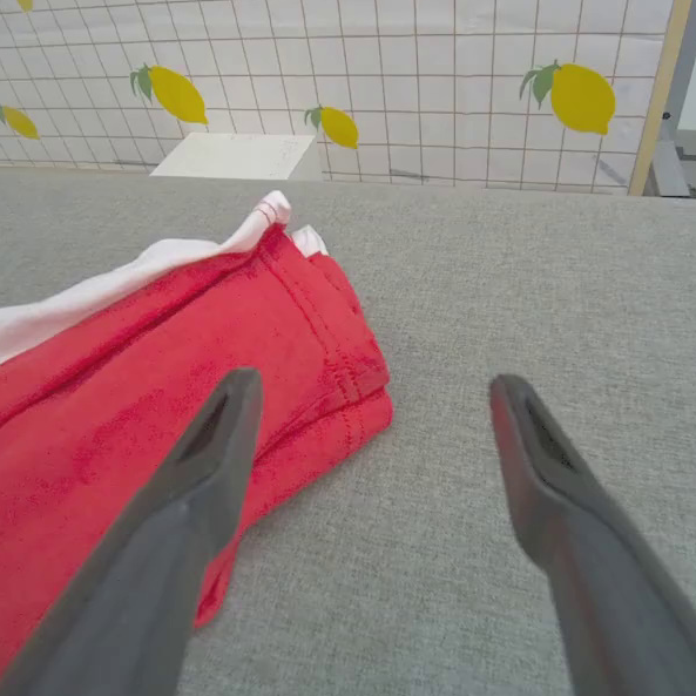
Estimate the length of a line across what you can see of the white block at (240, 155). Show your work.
Actual size ≈ 23.3 cm
Edges: (168, 154), (319, 158)
Apparent size = √((319 - 168)² + (158 - 154)²) = 151 px
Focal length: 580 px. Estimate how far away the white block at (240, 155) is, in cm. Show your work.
Distance from the camera = focal length · actual size / apparent size = 580 · 23.3 / 151 = 89.5 cm
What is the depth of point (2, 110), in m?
0.993
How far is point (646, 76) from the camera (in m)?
0.689
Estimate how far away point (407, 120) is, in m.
0.812
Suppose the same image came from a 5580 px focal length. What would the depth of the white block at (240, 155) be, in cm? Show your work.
Distance from the camera = focal length · actual size / apparent size = 5580 · 23.3 / 151 = 861.0 cm
